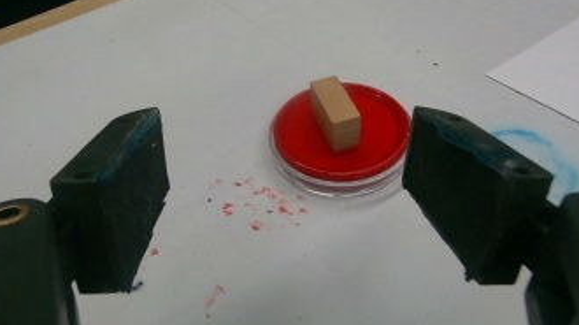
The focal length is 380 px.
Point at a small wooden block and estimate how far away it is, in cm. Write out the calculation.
Pixel: (335, 109)
Opposite edges: (319, 80), (352, 146)
Size in pixels = √((352 − 319)² + (146 − 80)²) = 74 px
Actual size ≈ 4.0 cm
Distance = focal length × actual size ÷ size in pixels = 380 × 4.0 ÷ 74 = 20.5 cm
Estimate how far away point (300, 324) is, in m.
0.16
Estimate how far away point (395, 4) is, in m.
0.32
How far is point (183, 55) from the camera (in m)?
0.32
